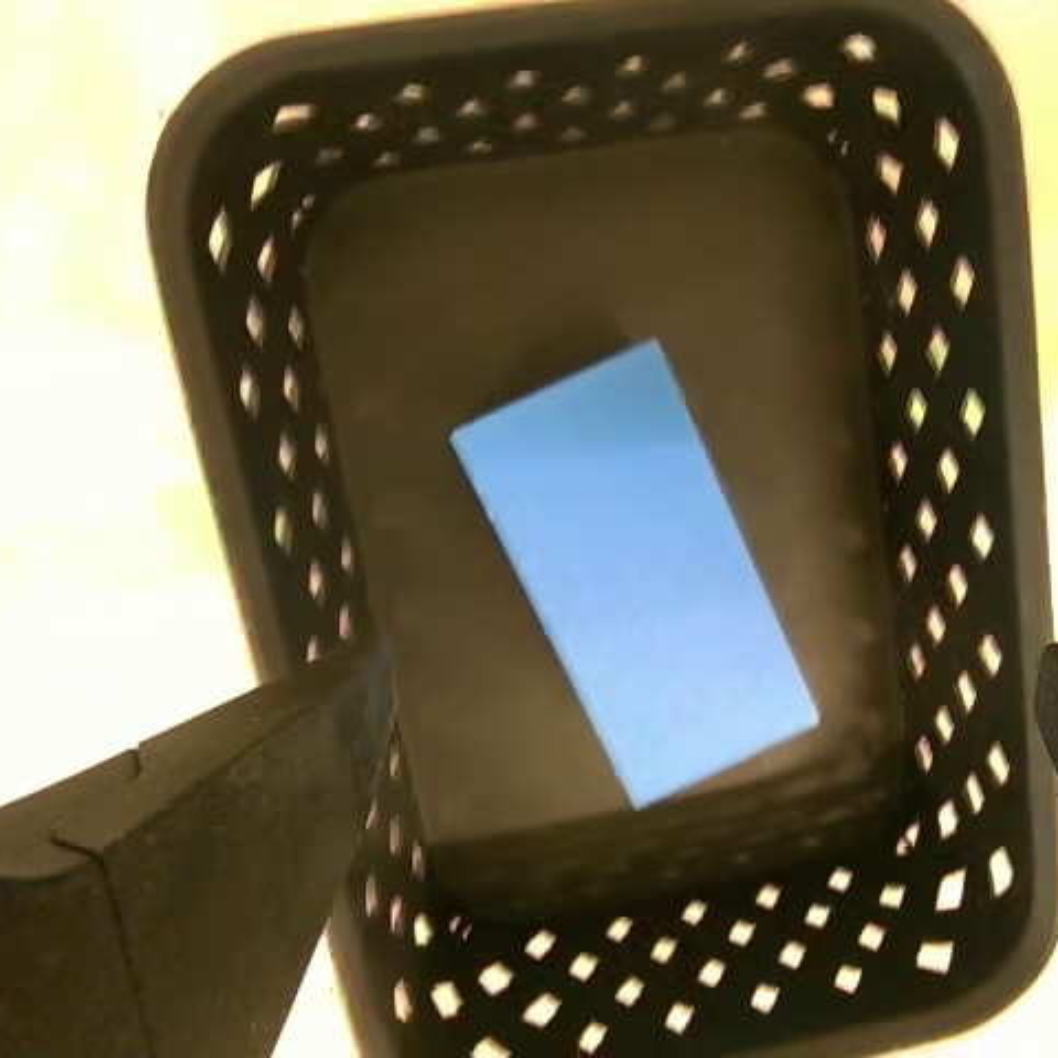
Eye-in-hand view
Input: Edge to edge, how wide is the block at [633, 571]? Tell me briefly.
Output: The block at [633, 571]: about 3.9 centimeters.
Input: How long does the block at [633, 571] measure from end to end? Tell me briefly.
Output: Around 7.9 centimeters long.
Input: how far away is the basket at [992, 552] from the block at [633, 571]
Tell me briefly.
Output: Around 6.8 centimeters.
